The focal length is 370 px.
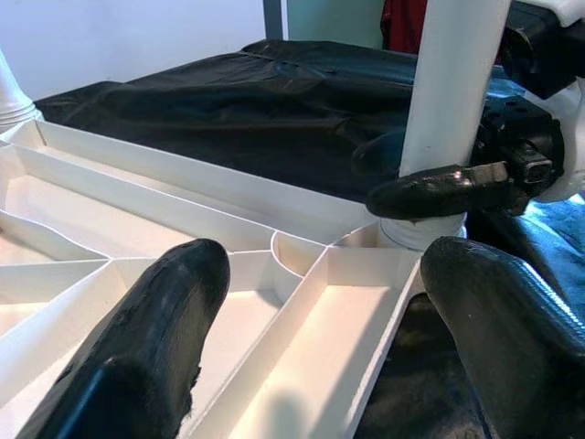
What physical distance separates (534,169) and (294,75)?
45.5 centimetres

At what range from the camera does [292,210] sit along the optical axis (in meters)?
0.27

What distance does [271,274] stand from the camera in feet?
0.73

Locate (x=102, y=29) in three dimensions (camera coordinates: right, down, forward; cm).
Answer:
(-31.6, -31.1, 60.3)

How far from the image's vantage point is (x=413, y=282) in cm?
20.2

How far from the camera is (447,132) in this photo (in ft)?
0.62

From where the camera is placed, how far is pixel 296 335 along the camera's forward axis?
0.650 feet

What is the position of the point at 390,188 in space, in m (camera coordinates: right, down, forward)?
(0.051, -0.016, 0.199)

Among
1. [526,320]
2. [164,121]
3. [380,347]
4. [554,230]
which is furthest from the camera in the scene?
[164,121]

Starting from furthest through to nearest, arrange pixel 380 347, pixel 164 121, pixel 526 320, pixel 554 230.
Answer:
pixel 164 121 > pixel 554 230 > pixel 380 347 > pixel 526 320

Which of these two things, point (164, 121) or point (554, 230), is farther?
point (164, 121)

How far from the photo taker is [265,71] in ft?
1.99

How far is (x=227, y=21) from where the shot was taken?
31.82 inches

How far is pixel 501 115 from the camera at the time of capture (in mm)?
202

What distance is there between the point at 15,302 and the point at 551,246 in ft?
1.13

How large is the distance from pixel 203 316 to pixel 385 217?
14.2 centimetres

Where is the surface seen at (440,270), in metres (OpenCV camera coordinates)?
(0.037, 0.013, 0.094)

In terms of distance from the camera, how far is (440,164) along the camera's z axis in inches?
7.87

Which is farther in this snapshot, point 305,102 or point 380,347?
point 305,102

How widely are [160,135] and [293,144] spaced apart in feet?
0.53

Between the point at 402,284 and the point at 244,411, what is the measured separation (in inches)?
4.50

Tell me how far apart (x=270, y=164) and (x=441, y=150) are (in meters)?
0.21

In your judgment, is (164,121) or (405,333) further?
(164,121)
